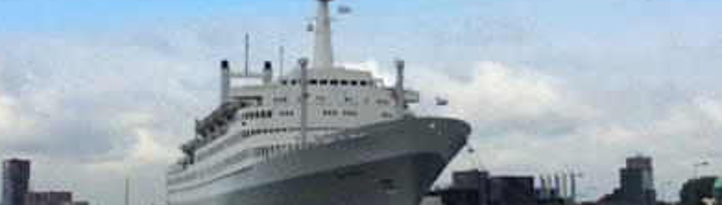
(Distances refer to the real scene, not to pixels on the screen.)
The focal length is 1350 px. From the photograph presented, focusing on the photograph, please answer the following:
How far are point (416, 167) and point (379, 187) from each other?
2371 mm

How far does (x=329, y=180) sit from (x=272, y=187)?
7205 millimetres

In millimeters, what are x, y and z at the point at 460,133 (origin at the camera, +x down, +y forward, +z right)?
(1445, 62046, 4573)

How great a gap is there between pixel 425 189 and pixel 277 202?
10858 millimetres

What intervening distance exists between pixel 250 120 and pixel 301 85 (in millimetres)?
5953

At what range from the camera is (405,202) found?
6254cm

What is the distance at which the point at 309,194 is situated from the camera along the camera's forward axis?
67.1 metres

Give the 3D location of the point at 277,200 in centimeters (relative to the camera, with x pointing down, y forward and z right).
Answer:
(518, 7127, -440)

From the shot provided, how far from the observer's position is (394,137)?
60633 mm

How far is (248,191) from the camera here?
249ft

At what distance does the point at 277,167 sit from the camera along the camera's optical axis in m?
68.7

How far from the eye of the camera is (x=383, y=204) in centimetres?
6311

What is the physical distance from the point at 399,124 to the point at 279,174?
11.0 meters

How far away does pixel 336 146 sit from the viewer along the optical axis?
207 ft

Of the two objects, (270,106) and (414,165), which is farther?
(270,106)

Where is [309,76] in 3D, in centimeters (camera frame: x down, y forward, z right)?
(-150, 7846, -302)

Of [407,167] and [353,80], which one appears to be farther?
[353,80]

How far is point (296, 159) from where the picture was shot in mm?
66369

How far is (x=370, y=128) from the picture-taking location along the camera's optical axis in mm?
61018

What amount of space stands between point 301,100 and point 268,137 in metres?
4.05
